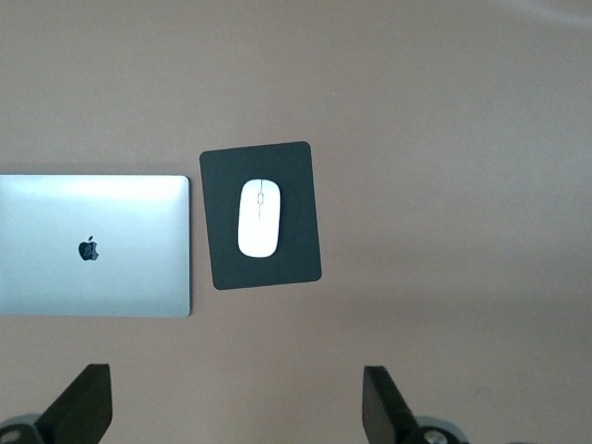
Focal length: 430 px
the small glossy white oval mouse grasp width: 57 millimeters.
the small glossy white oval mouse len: 111 millimeters.
